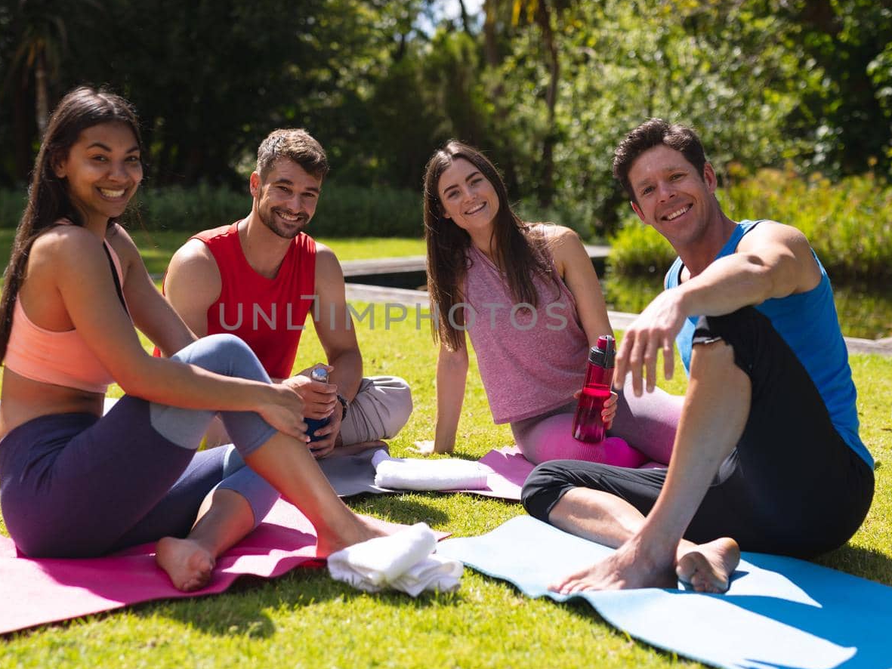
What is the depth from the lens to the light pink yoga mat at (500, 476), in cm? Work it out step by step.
Edge pixels: (512, 447), (494, 498)
Physical span parallel to the image plane ≈ 24.1 cm
Apparent span = √((512 − 494)² + (498 − 447)²) = 54 px
Focal length ≈ 1010 px
Depth = focal length × physical span ÷ apparent span = 1010 × 24.1 ÷ 54 = 450.8 cm
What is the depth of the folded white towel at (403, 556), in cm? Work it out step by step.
Edge pixels: (332, 578), (454, 559)
Physical span parallel to the image plane ≈ 36.7 cm
Apparent span = √((454 − 332)² + (578 − 559)²) = 123 px
Depth = focal length × physical span ÷ apparent span = 1010 × 36.7 ÷ 123 = 301.4 cm
